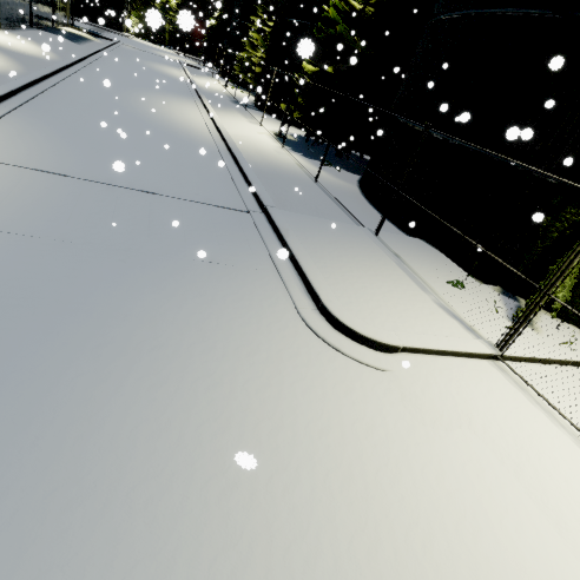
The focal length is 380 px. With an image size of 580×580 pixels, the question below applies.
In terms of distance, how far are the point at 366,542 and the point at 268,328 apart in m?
3.12

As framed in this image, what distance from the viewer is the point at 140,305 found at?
207 inches

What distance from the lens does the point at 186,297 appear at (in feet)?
19.1

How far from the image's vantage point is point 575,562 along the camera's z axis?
13.5ft

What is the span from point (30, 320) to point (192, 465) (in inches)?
107

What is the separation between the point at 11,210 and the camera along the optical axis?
6.28 meters

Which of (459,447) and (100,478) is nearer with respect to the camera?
(100,478)

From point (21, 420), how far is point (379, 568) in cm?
351

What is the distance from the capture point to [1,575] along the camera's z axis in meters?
2.39

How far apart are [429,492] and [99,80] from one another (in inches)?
929

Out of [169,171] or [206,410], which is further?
[169,171]

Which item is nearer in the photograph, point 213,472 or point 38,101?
point 213,472

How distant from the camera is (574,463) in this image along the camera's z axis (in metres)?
5.37

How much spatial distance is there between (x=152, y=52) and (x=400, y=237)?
53.5 meters

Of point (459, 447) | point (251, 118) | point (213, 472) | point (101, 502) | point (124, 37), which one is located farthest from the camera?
point (124, 37)

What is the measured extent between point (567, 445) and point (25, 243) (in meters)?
8.63

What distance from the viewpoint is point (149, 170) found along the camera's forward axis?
10287 millimetres

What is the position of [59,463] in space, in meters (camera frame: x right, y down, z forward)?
(-2.01, 1.52, 3.12)

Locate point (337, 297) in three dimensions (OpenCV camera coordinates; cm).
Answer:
(84, 14, 690)

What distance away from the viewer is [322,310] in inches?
259

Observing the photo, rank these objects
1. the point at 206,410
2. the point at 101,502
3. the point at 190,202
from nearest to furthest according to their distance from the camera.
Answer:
the point at 101,502
the point at 206,410
the point at 190,202

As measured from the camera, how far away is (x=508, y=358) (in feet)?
23.9

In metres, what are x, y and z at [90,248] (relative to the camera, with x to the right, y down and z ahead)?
(-3.35, -0.70, 6.10)
